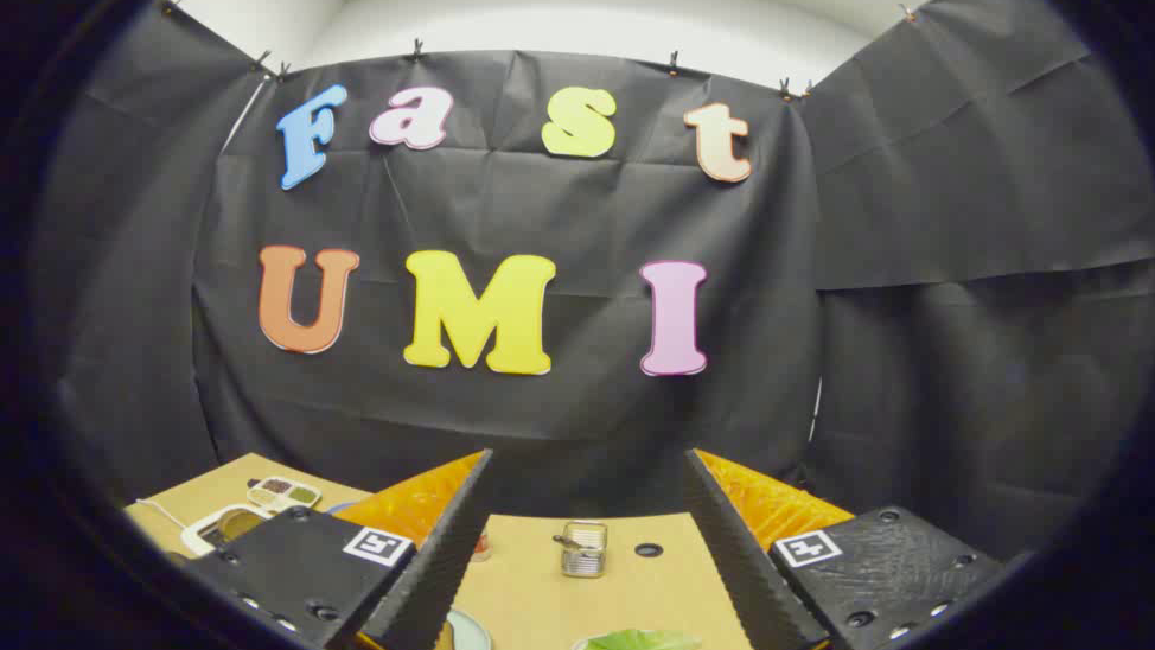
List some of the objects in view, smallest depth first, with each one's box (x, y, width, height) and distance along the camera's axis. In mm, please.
- metal padlock: [554, 521, 53, 57], 510 mm
- orange letter U: [259, 246, 100, 107], 778 mm
- blue letter F: [277, 84, 70, 107], 822 mm
- yellow letter M: [403, 250, 153, 125], 879 mm
- pink letter I: [640, 261, 67, 115], 915 mm

